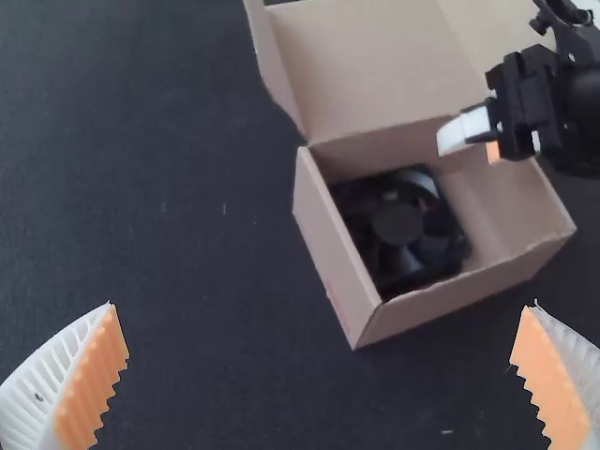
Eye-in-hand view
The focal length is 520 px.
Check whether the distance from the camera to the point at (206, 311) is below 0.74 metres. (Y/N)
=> Y
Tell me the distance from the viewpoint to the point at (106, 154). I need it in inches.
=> Estimated at 17.5 inches.
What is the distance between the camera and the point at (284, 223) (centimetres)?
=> Roughly 42.6 centimetres from the viewpoint.
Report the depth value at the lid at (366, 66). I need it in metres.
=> The camera is 0.380 metres from the lid at (366, 66).
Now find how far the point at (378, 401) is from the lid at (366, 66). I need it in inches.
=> Roughly 9.9 inches.
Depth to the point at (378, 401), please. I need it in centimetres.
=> The depth is 36.0 centimetres.
